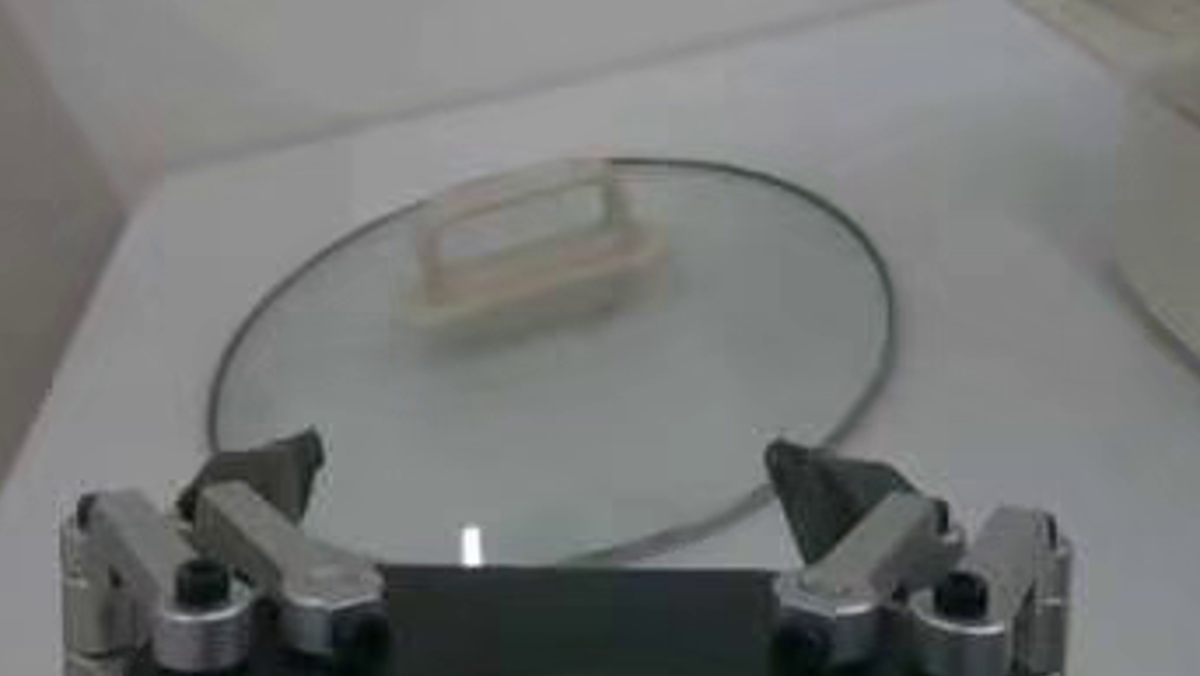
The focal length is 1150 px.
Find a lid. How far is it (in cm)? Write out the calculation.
Location: (554, 362)
Opposite edges: (222, 360), (893, 360)
Size in the image = 893 - 222 = 671 px
Actual size ~ 27.7 cm
Distance from the camera = focal length * actual size / size in the image = 1150 * 27.7 / 671 = 47.5 cm
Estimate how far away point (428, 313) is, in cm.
45.2
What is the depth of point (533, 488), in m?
0.392
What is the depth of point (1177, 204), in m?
0.359
